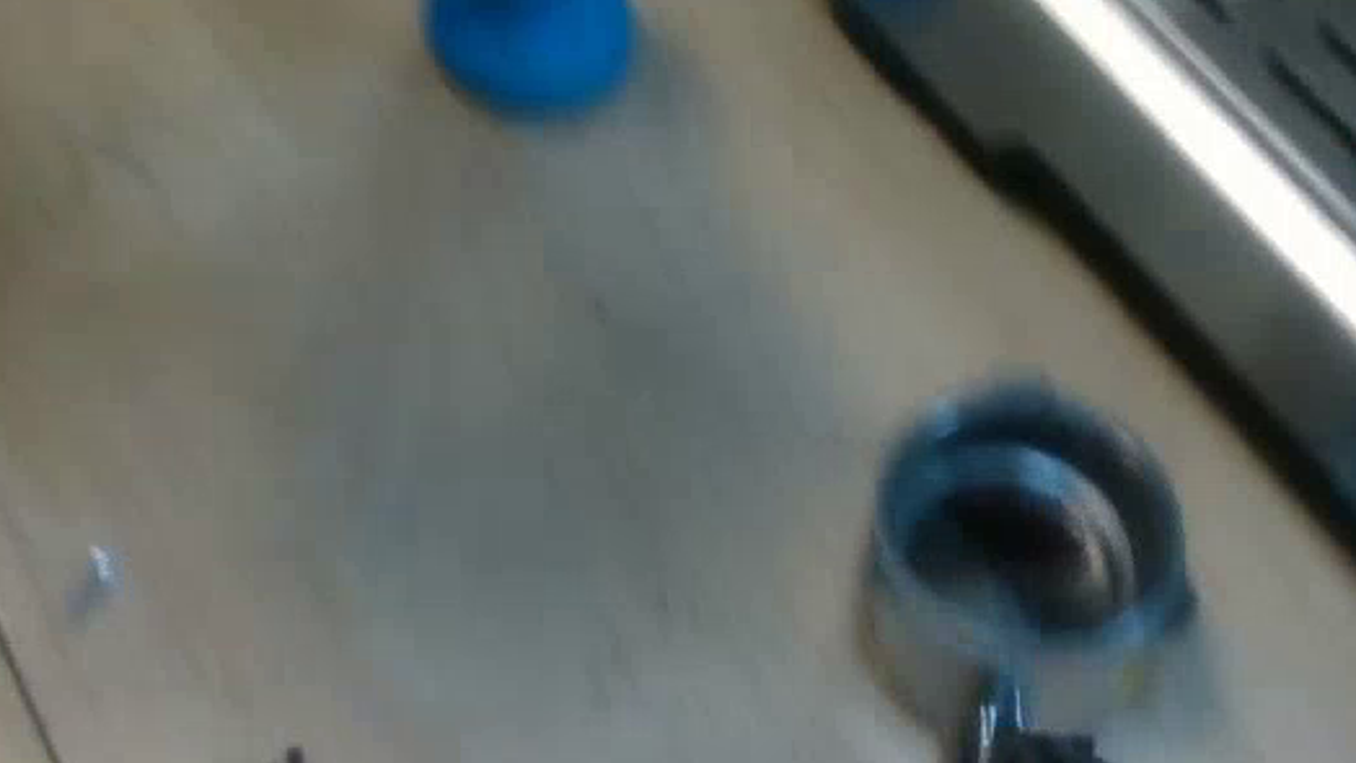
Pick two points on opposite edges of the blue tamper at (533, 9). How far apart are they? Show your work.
Actual size ≈ 5.0 cm
Endpoints: (425, 9), (632, 9)
Size in the image = 632 - 425 = 207 px
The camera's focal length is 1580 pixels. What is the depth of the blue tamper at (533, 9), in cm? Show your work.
Distance from the camera = focal length * actual size / size in the image = 1580 * 5.0 / 207 = 38.2 cm
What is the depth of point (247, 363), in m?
0.36
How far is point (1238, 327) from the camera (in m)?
0.34
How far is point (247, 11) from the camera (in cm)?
40.3
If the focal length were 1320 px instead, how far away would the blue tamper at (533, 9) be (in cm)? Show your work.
Distance from the camera = focal length * actual size / size in the image = 1320 * 5.0 / 207 = 31.9 cm
